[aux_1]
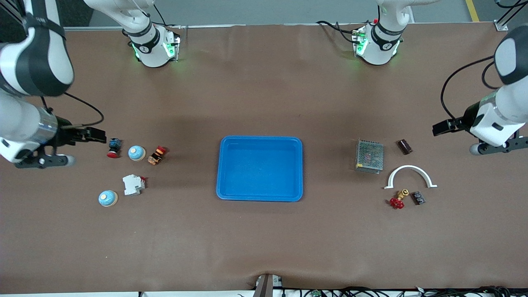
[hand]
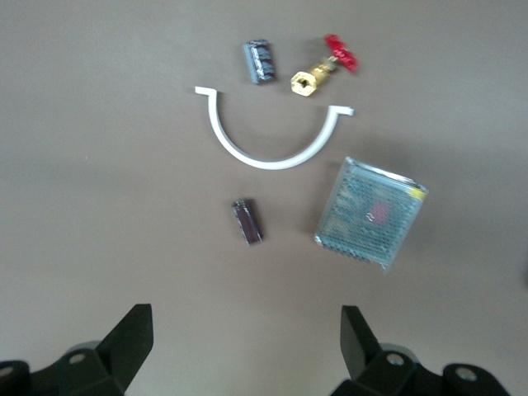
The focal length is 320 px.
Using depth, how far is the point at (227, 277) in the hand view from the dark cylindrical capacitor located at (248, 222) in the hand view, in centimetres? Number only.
10.6
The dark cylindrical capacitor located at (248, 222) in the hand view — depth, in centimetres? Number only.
45.5
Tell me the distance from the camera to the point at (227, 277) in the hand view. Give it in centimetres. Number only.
50.0
